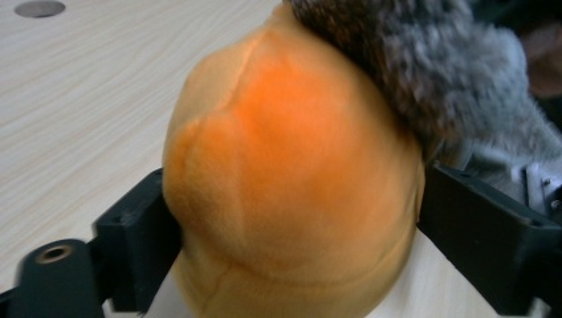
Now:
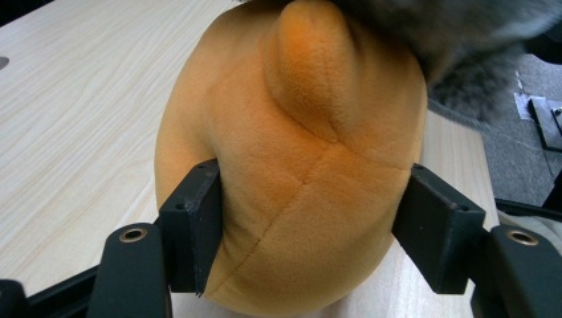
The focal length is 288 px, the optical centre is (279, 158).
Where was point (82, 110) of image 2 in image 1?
[133, 76]
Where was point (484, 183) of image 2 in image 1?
hidden
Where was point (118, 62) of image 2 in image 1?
[171, 38]
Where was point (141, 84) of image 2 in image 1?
[191, 64]
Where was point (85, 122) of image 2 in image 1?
[134, 88]
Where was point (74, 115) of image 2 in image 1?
[125, 79]
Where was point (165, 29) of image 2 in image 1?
[219, 17]
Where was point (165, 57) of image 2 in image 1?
[216, 44]
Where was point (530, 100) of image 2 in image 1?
[525, 164]
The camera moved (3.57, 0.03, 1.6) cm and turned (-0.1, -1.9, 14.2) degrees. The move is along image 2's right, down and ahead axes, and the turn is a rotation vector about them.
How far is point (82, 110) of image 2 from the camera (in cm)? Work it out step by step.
Match in image 1: (133, 76)
Lens distortion: small
Without the rotation = (133, 76) rotated by (0.1, 1.9, -14.2) degrees = (129, 113)
Shift in x = 129 - 82 = 47 px
Pixels from centre = 129 - 279 = -150 px
Depth = (focal length · move right - pixels from centre · move ahead) / shift = (288 · 3.57 - (-150) · 1.6) / 47 = (1028.16 - (-240)) / 47 = 1268.16 / 47 = 27.0 cm
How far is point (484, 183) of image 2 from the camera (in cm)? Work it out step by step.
Match in image 1: hidden, so can't triangulate
Depth by eye ≈ 19.0 cm
